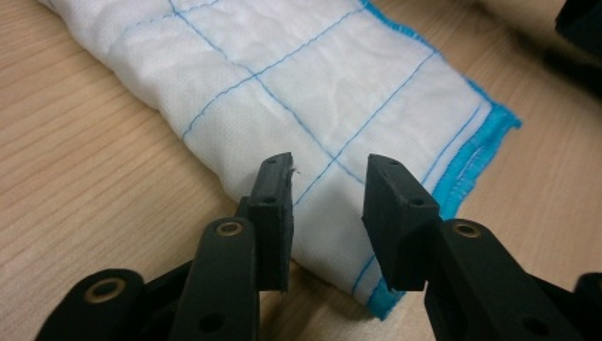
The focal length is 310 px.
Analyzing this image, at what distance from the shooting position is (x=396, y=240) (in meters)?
0.075

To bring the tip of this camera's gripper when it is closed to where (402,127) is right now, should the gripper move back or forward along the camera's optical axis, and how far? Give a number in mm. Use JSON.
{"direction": "forward", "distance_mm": 32}

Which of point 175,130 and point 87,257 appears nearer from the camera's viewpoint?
point 87,257

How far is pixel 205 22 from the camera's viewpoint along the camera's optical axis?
138 millimetres

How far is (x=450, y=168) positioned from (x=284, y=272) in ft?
0.320

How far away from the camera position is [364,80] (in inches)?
6.12

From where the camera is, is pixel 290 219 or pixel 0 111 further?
pixel 0 111

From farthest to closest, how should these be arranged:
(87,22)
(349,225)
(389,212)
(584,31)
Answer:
(584,31), (87,22), (349,225), (389,212)

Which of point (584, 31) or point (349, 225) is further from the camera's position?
point (584, 31)

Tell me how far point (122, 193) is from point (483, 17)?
24.0 cm

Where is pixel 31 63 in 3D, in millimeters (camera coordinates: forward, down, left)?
(123, -43, 109)

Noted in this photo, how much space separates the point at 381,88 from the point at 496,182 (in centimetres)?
7.0

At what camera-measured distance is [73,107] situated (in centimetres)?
11.8

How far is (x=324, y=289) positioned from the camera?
10.5 cm

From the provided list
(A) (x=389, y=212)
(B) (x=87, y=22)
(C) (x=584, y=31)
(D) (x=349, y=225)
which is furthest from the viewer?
(C) (x=584, y=31)

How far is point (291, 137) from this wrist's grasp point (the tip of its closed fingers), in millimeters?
28

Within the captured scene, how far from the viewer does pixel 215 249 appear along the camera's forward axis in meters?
0.064

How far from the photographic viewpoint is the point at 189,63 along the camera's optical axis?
0.125 m

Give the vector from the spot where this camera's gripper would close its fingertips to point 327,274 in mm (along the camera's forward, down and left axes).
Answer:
(-9, 28, 1)

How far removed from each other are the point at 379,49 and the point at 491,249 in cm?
13.6

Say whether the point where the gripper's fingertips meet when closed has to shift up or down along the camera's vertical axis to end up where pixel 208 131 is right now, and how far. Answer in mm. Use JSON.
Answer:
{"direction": "up", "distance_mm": 22}

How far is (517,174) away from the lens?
147mm

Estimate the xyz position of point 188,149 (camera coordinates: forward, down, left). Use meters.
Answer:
(0.119, -0.008, 0.044)

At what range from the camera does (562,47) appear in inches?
8.26

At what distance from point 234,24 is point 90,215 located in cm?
10.1

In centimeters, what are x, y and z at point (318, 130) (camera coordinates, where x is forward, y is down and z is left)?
(13.4, -1.8, -0.8)

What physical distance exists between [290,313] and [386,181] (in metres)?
0.053
